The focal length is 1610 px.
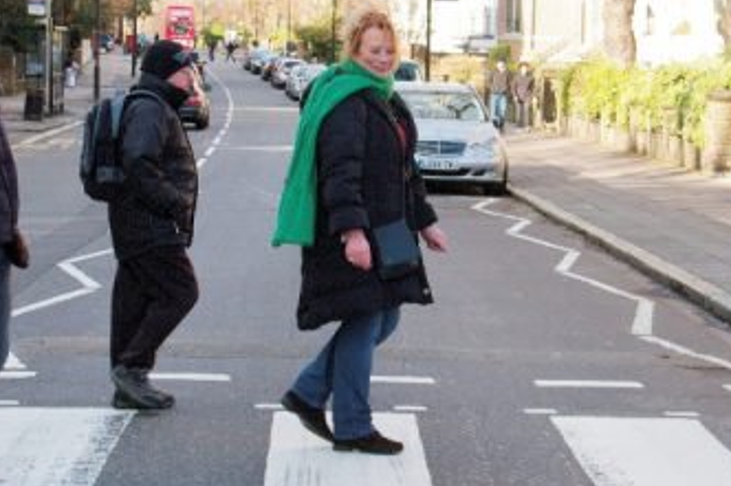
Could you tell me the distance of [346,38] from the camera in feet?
21.9

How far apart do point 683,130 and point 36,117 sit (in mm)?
20824

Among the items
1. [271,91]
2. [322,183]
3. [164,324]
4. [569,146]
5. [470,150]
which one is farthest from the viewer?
[271,91]

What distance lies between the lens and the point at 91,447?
22.5 feet

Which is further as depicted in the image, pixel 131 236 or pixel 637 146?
pixel 637 146

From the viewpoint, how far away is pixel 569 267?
48.9ft

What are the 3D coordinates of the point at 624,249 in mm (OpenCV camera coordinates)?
(2508, 64, 15650)

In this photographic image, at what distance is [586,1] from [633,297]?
49411 mm

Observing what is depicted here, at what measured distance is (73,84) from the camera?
6848cm

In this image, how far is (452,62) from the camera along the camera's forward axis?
6794 cm

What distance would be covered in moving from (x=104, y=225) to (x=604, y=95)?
17.7 meters

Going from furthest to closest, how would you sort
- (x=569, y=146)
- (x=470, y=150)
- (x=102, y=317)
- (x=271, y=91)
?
1. (x=271, y=91)
2. (x=569, y=146)
3. (x=470, y=150)
4. (x=102, y=317)

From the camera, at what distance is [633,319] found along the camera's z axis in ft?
38.0

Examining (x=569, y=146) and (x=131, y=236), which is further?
(x=569, y=146)

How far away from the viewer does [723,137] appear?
25.0m

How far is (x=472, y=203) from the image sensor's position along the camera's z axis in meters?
21.8

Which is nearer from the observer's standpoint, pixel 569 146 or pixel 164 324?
pixel 164 324

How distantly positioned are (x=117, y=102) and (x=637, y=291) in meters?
6.69

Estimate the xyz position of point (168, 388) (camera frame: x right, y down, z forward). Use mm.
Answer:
(-1022, 754, 8371)

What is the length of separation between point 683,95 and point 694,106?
2.55ft

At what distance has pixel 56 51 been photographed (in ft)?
157

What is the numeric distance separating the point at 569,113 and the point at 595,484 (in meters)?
32.3

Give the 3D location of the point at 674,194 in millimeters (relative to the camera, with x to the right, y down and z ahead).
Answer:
(4191, -656, 21871)
